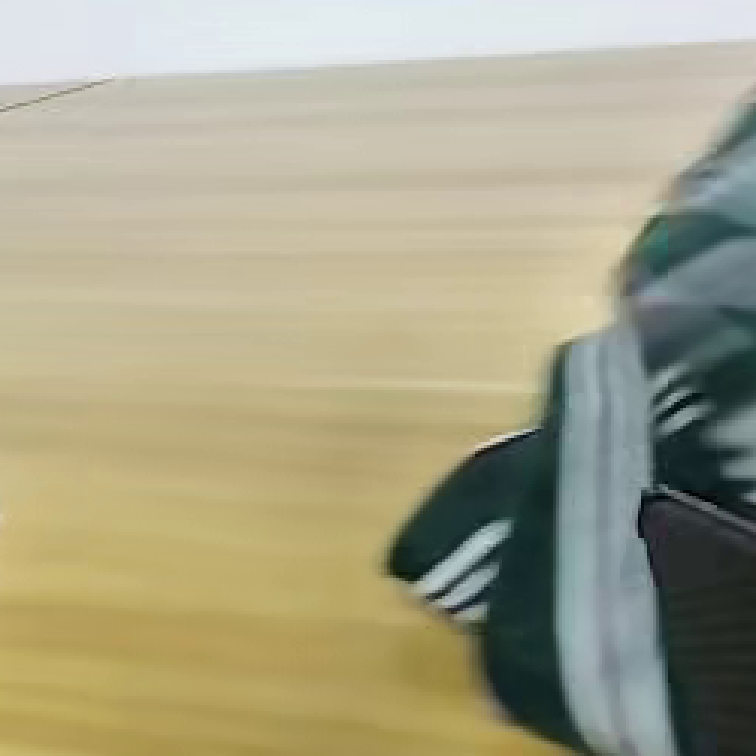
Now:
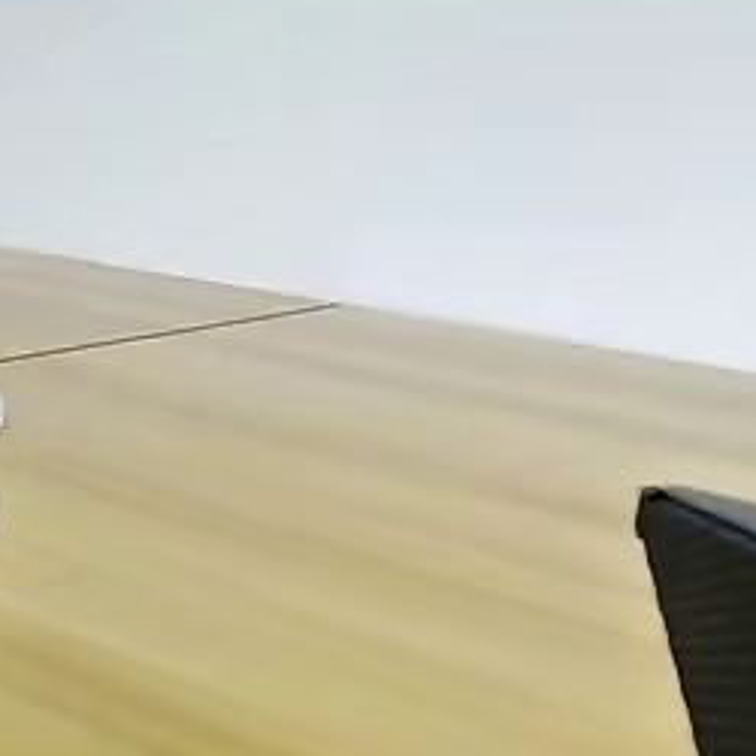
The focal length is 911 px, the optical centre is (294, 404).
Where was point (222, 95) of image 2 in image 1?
out of view
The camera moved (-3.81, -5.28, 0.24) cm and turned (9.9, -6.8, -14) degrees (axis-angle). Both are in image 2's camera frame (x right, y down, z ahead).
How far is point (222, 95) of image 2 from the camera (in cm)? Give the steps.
Same point in image 1: out of view, so can't triangulate
Estimated depth: about 63.4 cm
